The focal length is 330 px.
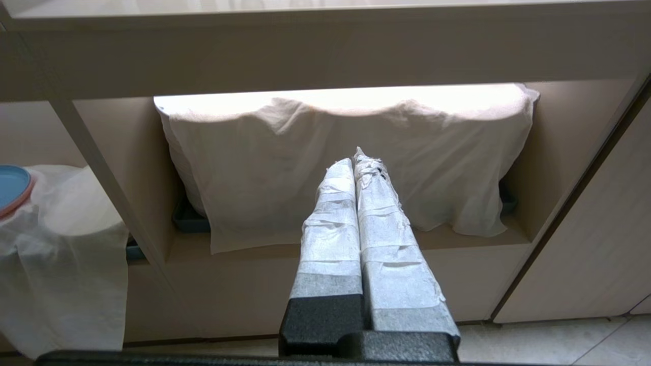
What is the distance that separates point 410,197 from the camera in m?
0.73

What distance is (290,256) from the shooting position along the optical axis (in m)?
0.72

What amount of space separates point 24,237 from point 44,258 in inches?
2.85

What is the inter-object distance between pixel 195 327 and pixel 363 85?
80.8 cm

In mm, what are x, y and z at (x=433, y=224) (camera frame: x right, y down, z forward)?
(249, 90, 761)

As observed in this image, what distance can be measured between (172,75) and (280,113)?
0.761 ft

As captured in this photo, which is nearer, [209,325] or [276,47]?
[276,47]

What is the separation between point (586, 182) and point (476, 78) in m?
0.35

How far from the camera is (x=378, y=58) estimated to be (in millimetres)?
427

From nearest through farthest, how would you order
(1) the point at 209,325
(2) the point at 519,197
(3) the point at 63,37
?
(3) the point at 63,37 → (2) the point at 519,197 → (1) the point at 209,325

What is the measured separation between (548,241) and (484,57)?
1.639ft

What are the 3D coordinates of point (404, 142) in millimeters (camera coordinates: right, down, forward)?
(155, -87, 652)

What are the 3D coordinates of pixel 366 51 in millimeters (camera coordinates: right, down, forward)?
(51, -172, 419)

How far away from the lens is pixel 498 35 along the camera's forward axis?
41.1cm

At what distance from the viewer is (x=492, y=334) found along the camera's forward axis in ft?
3.17

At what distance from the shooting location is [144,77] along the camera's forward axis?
42.7cm

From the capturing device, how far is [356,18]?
0.39 metres

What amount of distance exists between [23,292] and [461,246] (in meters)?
0.97

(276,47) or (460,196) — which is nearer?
(276,47)

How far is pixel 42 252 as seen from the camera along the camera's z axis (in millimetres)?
680

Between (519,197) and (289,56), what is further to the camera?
(519,197)

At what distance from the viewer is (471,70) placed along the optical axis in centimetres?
44.5

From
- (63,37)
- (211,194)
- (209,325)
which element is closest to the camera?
(63,37)
